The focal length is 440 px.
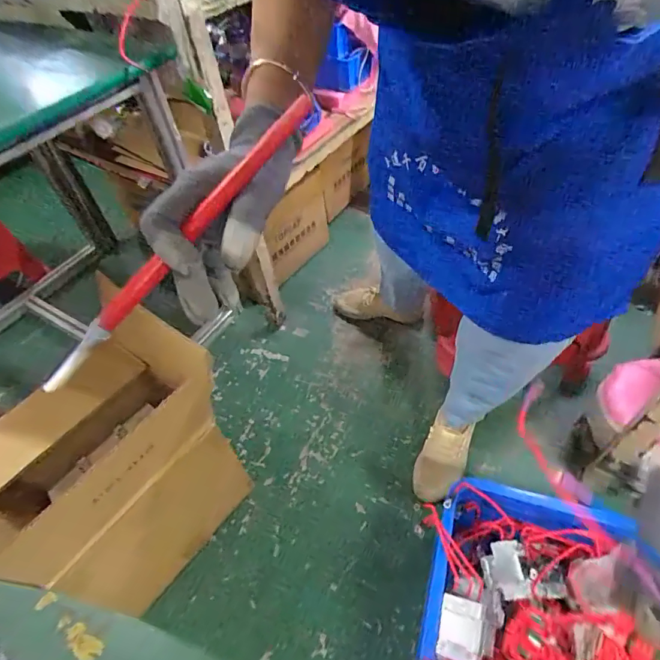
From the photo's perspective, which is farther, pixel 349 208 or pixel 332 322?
pixel 349 208

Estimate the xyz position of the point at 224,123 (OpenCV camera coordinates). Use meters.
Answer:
(-0.191, -0.377, 0.798)

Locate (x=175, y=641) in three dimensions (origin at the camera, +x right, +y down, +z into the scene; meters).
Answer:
(-0.273, 0.551, 0.816)

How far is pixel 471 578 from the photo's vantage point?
26.03 inches

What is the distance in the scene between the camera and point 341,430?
104.1 centimetres

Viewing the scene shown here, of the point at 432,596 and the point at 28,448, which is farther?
the point at 28,448

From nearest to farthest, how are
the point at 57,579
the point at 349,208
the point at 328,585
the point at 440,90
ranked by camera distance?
the point at 440,90 → the point at 57,579 → the point at 328,585 → the point at 349,208

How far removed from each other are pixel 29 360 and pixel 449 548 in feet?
4.027

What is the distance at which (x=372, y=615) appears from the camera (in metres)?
0.818

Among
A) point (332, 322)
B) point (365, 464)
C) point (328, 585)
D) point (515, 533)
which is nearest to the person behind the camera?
point (515, 533)

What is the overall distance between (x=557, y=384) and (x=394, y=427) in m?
0.398

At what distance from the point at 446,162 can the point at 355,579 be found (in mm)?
752

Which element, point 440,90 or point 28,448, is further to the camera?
point 28,448

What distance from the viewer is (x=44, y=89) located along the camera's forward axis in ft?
3.102

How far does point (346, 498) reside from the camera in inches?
37.08

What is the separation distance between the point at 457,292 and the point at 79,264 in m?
1.267

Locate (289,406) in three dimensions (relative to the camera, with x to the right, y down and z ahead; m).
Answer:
(-0.095, 0.181, 1.083)

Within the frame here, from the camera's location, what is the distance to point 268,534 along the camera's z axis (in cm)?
90.6

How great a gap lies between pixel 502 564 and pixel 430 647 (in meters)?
0.167

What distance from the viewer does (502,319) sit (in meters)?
0.617

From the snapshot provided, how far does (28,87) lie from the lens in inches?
35.84

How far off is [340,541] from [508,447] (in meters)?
0.433

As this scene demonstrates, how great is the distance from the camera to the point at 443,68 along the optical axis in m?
0.422
